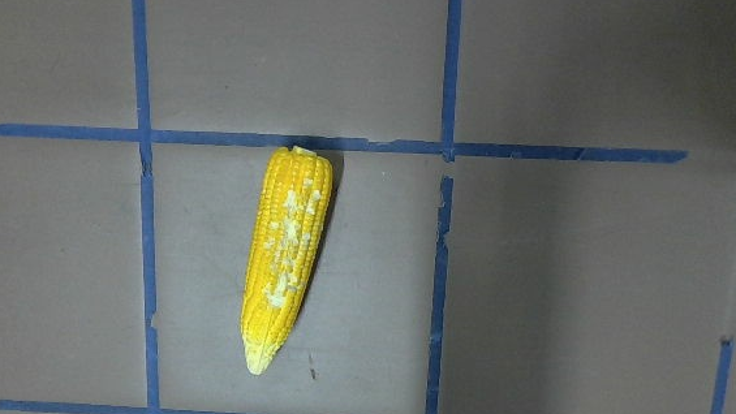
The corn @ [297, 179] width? About 1.9 inches across.
